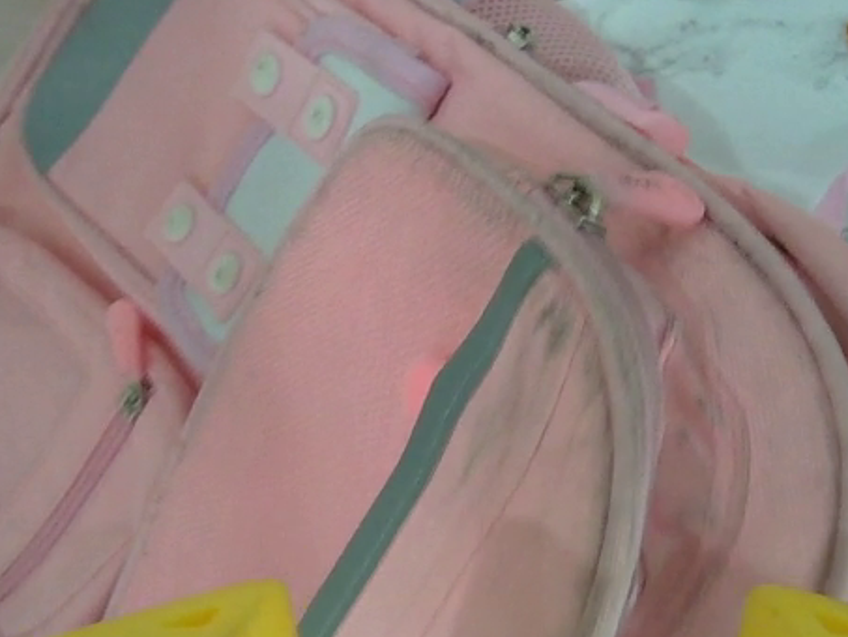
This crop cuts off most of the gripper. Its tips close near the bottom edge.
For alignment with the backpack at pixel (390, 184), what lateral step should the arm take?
Left by 3.1 cm.
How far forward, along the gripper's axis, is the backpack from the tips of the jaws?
10.6 cm.
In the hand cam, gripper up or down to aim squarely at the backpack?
Up.
